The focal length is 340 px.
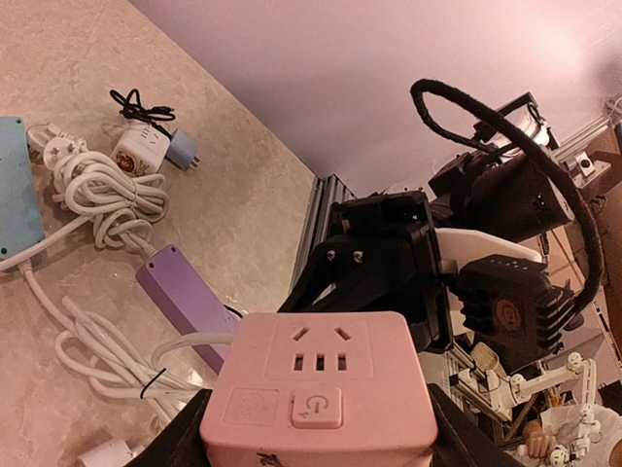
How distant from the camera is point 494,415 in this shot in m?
0.89

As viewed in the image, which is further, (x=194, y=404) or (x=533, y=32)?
(x=533, y=32)

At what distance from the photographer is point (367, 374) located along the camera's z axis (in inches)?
3.51

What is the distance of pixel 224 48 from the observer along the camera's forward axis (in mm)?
682

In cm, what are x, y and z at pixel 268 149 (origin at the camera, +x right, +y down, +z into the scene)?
(-8.8, -17.2, 68.1)

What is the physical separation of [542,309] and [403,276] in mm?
75

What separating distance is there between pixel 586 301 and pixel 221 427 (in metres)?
0.14

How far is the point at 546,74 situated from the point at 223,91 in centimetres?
72.3

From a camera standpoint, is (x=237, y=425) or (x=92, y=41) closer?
(x=237, y=425)

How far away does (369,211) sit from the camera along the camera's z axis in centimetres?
19.2

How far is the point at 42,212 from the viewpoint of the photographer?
0.27 metres

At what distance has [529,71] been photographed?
60.3cm

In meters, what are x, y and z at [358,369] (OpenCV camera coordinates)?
(0.013, 0.038, 0.091)

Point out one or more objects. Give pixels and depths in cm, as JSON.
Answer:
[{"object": "cube", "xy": [321, 390], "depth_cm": 8.2}]

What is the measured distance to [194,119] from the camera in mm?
542

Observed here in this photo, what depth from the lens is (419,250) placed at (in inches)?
6.78

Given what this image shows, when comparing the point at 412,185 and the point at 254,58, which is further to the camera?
the point at 412,185

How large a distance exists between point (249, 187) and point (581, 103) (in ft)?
2.61
